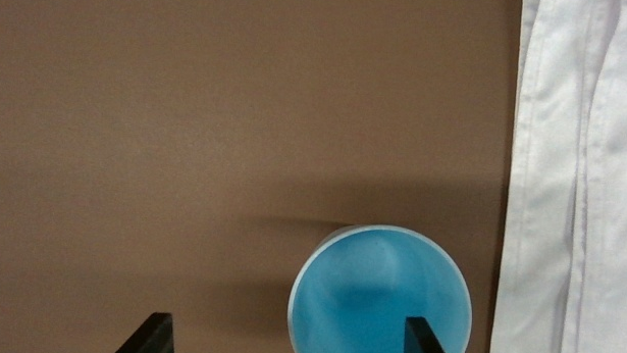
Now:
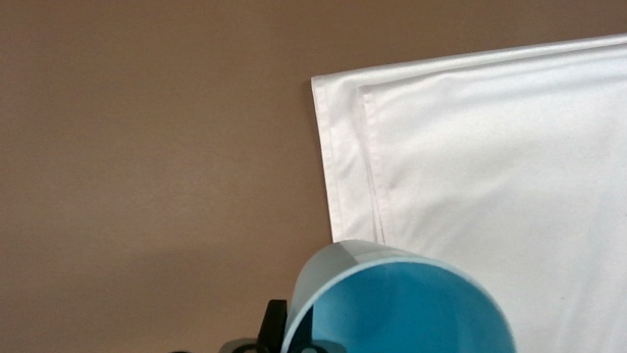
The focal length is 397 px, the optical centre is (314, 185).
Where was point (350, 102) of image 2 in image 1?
[583, 6]
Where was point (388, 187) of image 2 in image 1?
[608, 148]
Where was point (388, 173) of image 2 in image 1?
[612, 128]
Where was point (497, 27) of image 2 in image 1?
out of view
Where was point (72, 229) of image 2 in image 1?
[119, 109]
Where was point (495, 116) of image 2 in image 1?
out of view
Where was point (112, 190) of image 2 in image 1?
[192, 63]
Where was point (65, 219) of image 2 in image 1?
[111, 93]
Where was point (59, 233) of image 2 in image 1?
[98, 111]
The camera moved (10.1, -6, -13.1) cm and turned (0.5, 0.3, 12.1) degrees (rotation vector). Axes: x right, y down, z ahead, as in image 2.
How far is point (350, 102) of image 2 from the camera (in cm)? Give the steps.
Match in image 1: (583, 6)
Lens distortion: small
Corrected for the turn = (583, 6) rotated by (-0.5, -0.3, -12.1) degrees = (536, -41)
Parallax in x = 536 − 350 = 186 px
Pixels from centre = 536 − 314 = 222 px
Depth = (focal length × move right − pixels from centre × move ahead) / parallax = (397 × 10.1 − 222 × (-13.1)) / 186 = (4009.7 − (-2908.2)) / 186 = 6917.9 / 186 = 37.2 cm
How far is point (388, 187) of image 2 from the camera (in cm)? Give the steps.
Match in image 1: (608, 148)
Lens distortion: small
Corrected for the turn = (608, 148) rotated by (-0.5, -0.3, -12.1) degrees = (591, 91)
Parallax in x = 591 − 388 = 203 px
Pixels from centre = 591 − 314 = 277 px
Depth = (focal length × move right − pixels from centre × move ahead) / parallax = (397 × 10.1 − 277 × (-13.1)) / 203 = (4009.7 − (-3628.7)) / 203 = 7638.4 / 203 = 37.6 cm
